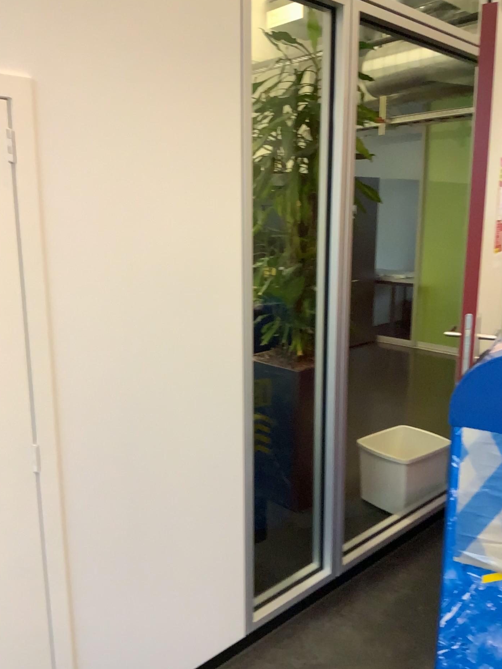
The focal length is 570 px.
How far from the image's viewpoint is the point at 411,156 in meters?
2.58

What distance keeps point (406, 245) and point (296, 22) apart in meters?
1.09

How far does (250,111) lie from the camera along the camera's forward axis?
71.1 inches

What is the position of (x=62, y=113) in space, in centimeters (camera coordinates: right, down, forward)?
(-41, -48, 125)

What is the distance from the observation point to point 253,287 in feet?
8.29

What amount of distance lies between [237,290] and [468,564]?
1.06 meters

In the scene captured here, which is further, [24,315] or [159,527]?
[159,527]

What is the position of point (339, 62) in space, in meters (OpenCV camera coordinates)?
(0.29, -0.89, 1.87)

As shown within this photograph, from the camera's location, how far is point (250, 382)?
2.11 meters

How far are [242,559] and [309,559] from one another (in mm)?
658

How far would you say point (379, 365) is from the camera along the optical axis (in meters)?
2.72

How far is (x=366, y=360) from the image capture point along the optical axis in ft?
8.80

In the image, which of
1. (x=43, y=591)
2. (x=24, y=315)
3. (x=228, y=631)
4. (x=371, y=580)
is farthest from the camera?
(x=371, y=580)

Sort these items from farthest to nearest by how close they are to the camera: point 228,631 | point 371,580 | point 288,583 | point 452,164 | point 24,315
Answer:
point 452,164 → point 371,580 → point 288,583 → point 228,631 → point 24,315

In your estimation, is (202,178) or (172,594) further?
(172,594)

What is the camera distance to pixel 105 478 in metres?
1.47

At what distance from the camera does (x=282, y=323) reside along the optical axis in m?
2.70

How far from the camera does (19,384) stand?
4.18 ft

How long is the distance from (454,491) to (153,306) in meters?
1.03

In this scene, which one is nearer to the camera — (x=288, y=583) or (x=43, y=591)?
(x=43, y=591)

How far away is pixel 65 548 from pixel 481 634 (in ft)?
4.13

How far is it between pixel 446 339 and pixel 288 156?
119 centimetres

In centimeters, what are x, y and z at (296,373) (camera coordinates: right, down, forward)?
(22, 19, 273)
